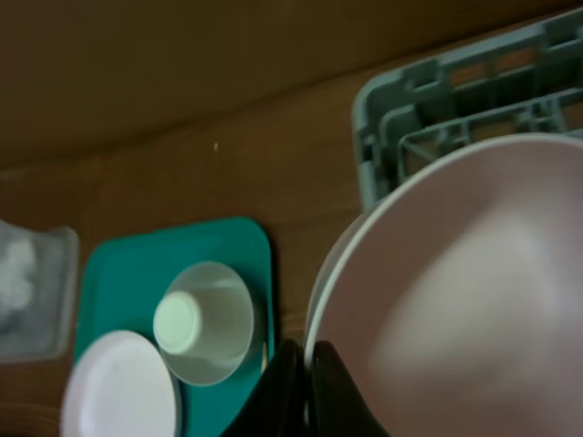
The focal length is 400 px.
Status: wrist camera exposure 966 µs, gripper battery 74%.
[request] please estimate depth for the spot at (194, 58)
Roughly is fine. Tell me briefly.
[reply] It's about 42cm away.
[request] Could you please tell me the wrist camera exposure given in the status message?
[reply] The wrist camera exposure is 966 µs.
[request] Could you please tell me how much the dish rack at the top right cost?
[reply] I'm sorry, but the price of the rack can't be determined from a photo.
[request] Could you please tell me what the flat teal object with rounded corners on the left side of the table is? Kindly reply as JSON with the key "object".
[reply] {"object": "tray"}
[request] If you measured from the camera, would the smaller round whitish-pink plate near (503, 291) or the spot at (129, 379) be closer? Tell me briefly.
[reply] That's the smaller round whitish-pink plate near (503, 291).
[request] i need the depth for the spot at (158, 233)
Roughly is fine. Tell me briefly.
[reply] Maybe 51cm.
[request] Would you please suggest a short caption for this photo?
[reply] Gripper above dishes on a wooden table
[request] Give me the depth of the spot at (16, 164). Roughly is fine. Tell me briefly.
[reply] About 71cm from the camera.
